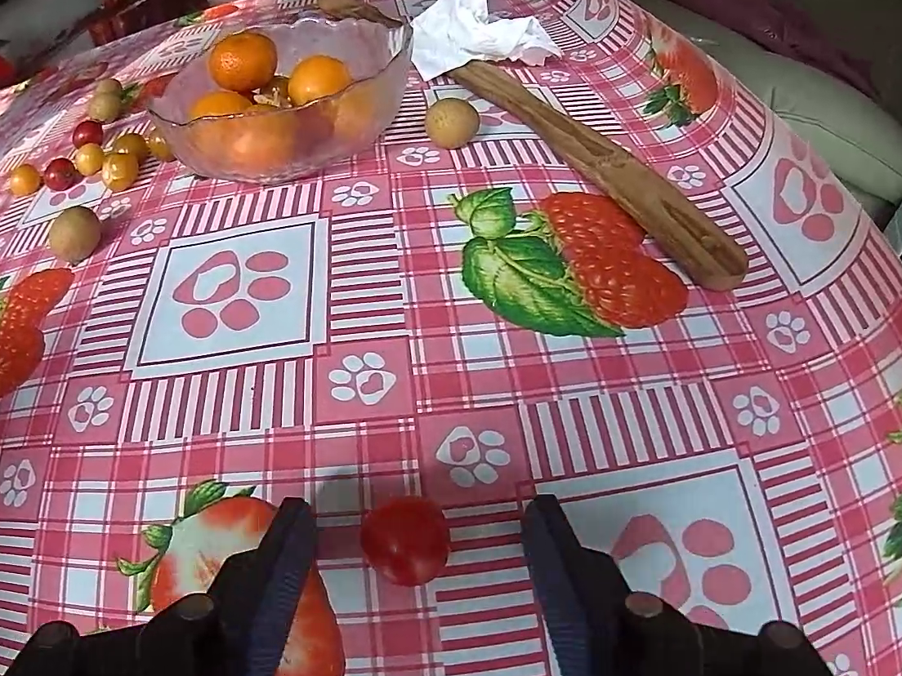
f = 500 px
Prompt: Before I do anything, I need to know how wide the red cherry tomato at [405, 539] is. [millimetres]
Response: Approx. 21 millimetres.

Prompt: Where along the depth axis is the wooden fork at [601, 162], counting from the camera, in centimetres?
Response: Approx. 19.7 centimetres.

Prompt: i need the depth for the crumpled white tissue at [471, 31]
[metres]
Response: Approx. 0.248 metres.

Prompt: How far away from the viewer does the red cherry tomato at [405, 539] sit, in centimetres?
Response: Approx. 10.8 centimetres.

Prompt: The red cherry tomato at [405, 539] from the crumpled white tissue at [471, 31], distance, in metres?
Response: Approx. 0.286 metres.

